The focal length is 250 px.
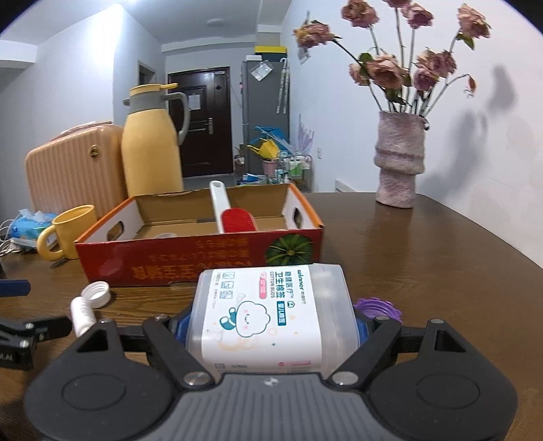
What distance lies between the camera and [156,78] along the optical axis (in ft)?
10.527

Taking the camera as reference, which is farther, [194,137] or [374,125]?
[194,137]

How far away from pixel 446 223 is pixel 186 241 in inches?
21.95

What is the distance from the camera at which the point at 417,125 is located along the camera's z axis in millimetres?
471

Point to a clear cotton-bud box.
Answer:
[270,315]

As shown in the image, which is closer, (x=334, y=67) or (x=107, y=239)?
(x=107, y=239)

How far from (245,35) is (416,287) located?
15.732 ft

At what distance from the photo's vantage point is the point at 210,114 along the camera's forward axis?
13.300ft

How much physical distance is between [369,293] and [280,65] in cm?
311.0

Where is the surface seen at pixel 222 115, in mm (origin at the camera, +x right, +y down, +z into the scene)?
(-894, -2344, 4089)

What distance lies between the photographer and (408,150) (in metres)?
0.498

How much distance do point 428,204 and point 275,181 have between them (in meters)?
2.002

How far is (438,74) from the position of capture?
348mm

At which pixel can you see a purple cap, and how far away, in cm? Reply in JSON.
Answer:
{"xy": [376, 305], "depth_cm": 24.0}

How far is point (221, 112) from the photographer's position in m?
4.057

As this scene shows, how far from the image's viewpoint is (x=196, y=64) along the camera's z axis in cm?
358.1

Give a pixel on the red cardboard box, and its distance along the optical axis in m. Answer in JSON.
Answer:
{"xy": [190, 258], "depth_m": 0.286}

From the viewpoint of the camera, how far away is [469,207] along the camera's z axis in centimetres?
53.1

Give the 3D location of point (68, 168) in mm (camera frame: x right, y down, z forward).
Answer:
(-483, -181, 431)

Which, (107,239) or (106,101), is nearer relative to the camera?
(107,239)
